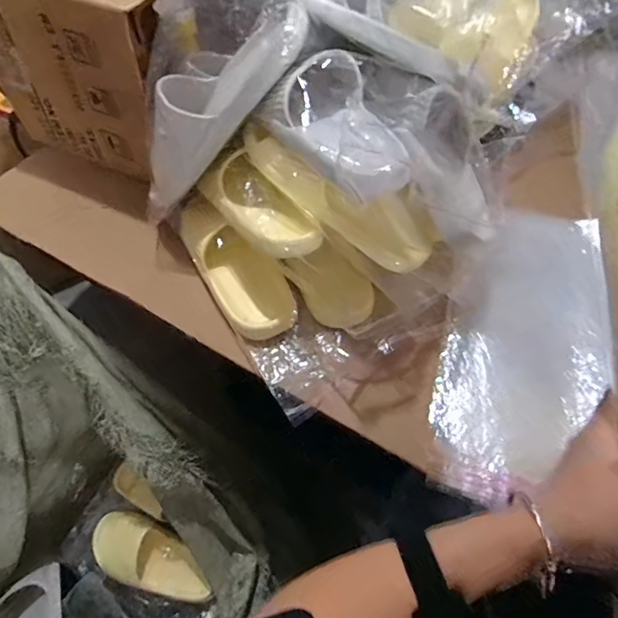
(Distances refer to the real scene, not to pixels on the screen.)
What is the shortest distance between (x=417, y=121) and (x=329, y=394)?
0.312 metres

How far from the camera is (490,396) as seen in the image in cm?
49.7

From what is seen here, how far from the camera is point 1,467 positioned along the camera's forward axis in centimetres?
71.2

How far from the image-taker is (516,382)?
1.654 ft

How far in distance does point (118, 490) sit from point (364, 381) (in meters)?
0.591

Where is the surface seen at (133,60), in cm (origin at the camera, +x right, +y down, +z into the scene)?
(-20.2, -28.6, 53.2)

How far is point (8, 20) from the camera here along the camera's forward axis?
1.920ft

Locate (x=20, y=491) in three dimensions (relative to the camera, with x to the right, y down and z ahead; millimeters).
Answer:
(-465, 294, 745)

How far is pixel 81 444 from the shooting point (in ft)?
3.051

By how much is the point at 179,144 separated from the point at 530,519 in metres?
0.501

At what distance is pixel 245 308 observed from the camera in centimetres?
55.6

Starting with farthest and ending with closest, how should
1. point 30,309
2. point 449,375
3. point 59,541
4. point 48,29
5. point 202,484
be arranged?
point 59,541, point 202,484, point 30,309, point 48,29, point 449,375

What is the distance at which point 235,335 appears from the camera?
1.806 ft

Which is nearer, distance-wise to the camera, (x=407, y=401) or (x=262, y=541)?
(x=407, y=401)

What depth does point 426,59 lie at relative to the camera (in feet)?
1.533

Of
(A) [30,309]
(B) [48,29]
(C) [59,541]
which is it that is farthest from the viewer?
(C) [59,541]

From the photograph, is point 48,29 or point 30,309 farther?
point 30,309

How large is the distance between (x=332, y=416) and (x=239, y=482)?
394 mm

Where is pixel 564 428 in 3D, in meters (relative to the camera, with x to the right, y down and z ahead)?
(0.266, 0.124, 0.480)

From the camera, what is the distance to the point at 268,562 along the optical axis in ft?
2.581

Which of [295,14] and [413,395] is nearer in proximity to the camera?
[295,14]

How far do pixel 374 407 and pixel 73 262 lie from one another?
442mm

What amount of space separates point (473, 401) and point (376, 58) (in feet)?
1.228
